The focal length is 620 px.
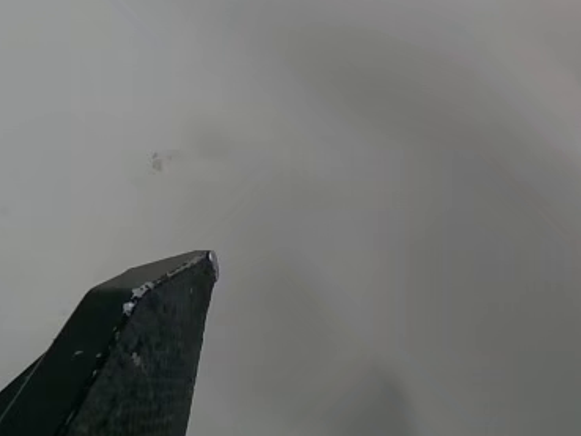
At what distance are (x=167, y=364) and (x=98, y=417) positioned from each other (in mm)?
18

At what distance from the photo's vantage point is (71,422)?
0.06 metres

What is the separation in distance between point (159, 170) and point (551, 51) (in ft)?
0.41

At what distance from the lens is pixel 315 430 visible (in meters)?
0.13

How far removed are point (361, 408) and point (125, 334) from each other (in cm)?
7.8

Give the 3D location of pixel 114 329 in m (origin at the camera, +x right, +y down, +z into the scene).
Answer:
(-0.019, 0.012, 0.070)

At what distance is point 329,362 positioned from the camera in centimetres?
13.8

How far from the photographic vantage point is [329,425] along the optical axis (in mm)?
132

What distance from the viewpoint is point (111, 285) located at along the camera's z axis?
0.08 m

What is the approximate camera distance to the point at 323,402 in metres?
0.13

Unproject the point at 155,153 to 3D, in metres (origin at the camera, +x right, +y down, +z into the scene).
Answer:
(-0.035, -0.017, 0.171)

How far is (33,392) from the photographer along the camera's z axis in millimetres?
65

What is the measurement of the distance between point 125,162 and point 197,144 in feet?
0.06

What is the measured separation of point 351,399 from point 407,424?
0.52 inches

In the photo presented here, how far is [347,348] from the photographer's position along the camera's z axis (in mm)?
140

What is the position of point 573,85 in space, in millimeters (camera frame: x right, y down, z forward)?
(87, -41, 185)

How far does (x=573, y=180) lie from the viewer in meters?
0.17
